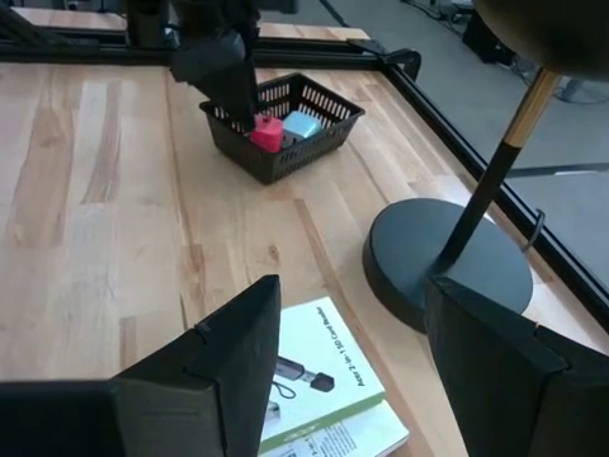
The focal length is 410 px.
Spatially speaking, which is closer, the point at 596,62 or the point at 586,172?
the point at 596,62

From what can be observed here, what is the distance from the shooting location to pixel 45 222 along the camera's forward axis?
360mm

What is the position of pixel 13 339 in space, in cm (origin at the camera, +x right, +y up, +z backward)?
(-19.6, -7.5, -28.5)

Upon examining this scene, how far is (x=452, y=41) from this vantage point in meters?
3.54

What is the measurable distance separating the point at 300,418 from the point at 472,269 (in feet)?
0.67

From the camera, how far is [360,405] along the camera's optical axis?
0.845 feet

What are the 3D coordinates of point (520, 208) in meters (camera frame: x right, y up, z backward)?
(0.241, 0.022, -0.448)

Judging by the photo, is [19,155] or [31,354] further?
[19,155]

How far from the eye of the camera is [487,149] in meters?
2.33

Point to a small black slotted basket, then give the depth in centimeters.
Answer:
(286,121), 48.3 centimeters

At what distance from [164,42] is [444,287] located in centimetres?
60.0

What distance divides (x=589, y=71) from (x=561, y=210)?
2143 mm

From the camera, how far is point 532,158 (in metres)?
2.33

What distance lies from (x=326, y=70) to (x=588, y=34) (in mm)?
515

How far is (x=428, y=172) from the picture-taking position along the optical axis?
501 millimetres

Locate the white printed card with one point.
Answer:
(324,380)

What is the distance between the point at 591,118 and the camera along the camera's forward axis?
2857 millimetres

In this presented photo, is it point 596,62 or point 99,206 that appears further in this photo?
point 99,206

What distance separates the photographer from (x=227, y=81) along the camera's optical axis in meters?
0.36
